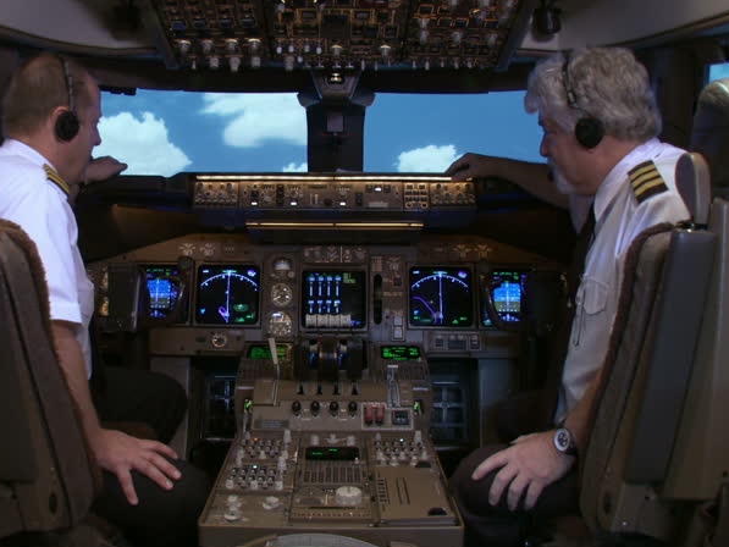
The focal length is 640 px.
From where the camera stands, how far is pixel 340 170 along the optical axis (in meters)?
2.75

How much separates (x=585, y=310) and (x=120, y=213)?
2.00m

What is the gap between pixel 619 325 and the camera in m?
1.19

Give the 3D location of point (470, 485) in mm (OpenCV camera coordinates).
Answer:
(255, 510, 1549)

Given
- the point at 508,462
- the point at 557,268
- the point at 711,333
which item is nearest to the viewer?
the point at 711,333

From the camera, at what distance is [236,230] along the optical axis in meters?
2.88

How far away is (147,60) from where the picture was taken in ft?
8.78

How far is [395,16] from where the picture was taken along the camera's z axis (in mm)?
2093

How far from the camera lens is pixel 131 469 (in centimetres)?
146

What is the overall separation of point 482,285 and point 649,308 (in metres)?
1.66

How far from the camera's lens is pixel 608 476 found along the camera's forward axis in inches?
47.0

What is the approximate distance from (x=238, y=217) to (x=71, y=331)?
117cm

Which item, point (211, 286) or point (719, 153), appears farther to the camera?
point (211, 286)

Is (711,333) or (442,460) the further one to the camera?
(442,460)

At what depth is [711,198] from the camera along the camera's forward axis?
1092mm

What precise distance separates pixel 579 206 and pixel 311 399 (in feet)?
3.66

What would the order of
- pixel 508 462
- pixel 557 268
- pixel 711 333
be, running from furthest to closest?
1. pixel 557 268
2. pixel 508 462
3. pixel 711 333

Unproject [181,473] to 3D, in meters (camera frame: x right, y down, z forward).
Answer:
(-0.44, 0.48, 1.53)

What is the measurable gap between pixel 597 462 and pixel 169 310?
2047mm

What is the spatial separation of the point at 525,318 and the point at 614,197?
1095 mm

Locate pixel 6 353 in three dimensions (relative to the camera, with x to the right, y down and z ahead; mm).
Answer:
(-609, 136, 1057)

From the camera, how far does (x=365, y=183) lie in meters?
2.59

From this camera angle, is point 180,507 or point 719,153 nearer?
point 719,153
